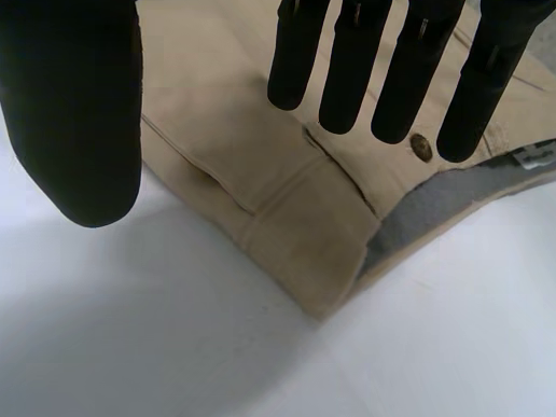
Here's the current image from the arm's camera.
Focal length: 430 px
Taking depth into account, the spot at pixel (236, 336) and the spot at pixel (555, 384) are 6.4 in apart.
The camera is separated from the spot at pixel (236, 336) by 5.5 in.
Looking through the camera, the spot at pixel (241, 401) is about 5.1 in away.
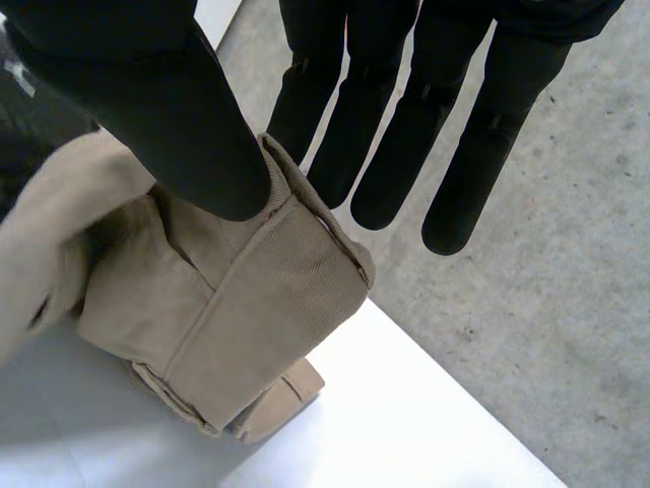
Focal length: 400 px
Taking depth into account, the spot at pixel (599, 423) and the spot at pixel (30, 434) are 26.2 in apart.
The camera is separated from the spot at pixel (30, 434) by 8.9 in.
Looking through the camera, the spot at pixel (317, 355) is about 18.4 in away.
